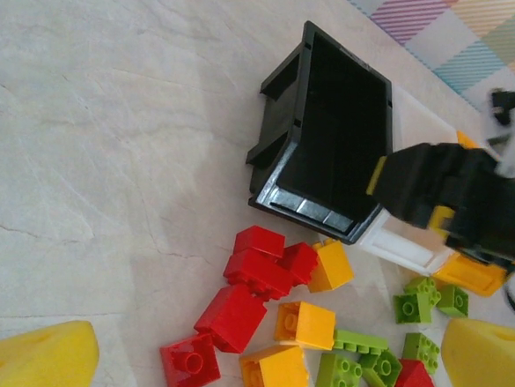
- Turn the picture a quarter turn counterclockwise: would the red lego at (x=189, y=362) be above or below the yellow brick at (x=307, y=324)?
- Below
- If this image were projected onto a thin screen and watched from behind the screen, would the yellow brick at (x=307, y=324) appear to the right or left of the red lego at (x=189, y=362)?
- Left
